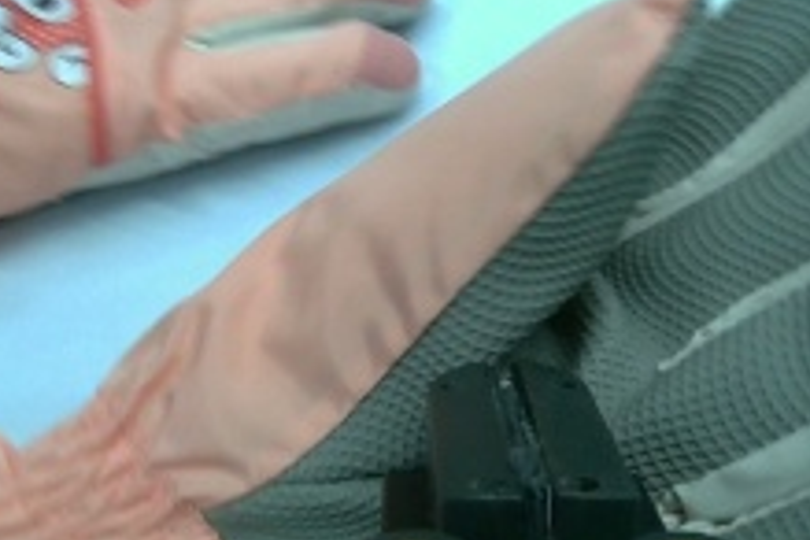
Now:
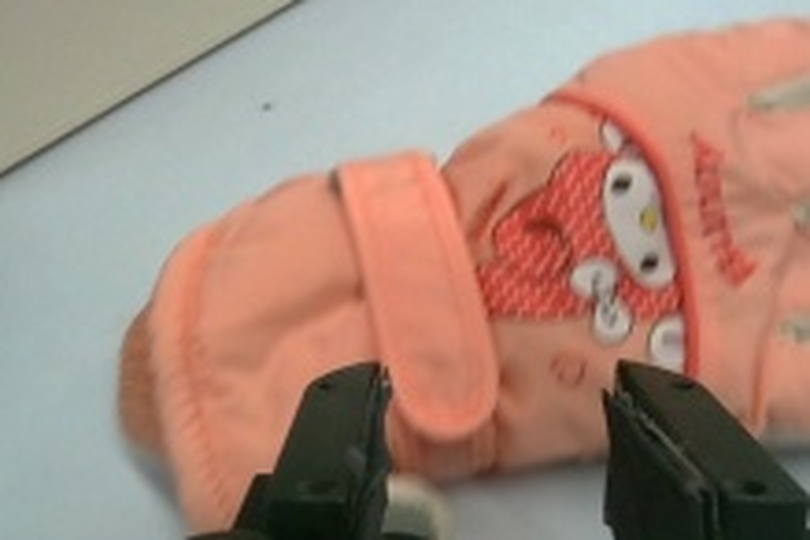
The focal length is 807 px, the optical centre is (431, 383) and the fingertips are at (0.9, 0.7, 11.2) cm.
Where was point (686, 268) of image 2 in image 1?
[83, 2]
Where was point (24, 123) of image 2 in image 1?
out of view
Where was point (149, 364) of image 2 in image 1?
out of view
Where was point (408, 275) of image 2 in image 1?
out of view
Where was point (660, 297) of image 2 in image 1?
[58, 29]
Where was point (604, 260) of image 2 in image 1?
out of view
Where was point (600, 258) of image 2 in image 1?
out of view
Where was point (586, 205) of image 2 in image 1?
out of view
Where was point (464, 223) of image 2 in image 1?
out of view
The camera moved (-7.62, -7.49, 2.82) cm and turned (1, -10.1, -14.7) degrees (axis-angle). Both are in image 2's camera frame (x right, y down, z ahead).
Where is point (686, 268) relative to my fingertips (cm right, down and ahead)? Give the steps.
Same point in image 1: (83, 2)
Lens distortion: small
With the camera's turn undone = (83, 2) rotated by (-1, 10.1, 14.7) degrees = (340, -18)
Disparity in x = 340 - 686 = -346 px
Pixels from centre = 340 - 431 = -91 px
Depth = (focal length · move right - pixels from centre · move ahead) / disparity = (807 · (-7.62) - (-91) · 2.82) / (-346) = (-6149.34 - (-256.62)) / (-346) = -5892.72 / (-346) = 17.0 cm
Right of the camera = (x - centre x) · depth / focal length = (686 - 431) · 17.0 / 807 = 5.4 cm
Down from the camera = (y - centre y) · depth / focal length = (268 - 383) · 17.0 / 807 = -2.4 cm
Offset = (right, down, depth) - fingertips = (5.4, -2.4, 17.0) - (0.9, 0.7, 11.2) = (4.5, -3.1, 5.8) cm
Between the fingers? no
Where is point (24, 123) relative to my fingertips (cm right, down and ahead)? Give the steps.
Same point in image 1: out of view, so can't triangulate
Estimated depth ≈ 25.5 cm
Right of the camera ≈ -13.0 cm
Down from the camera ≈ -8.3 cm
Offset = (right, down, depth) - fingertips = (-13.0, -8.3, 25.5) - (0.9, 0.7, 11.2) = (-13.9, -9.0, 14.3) cm
Between the fingers? no
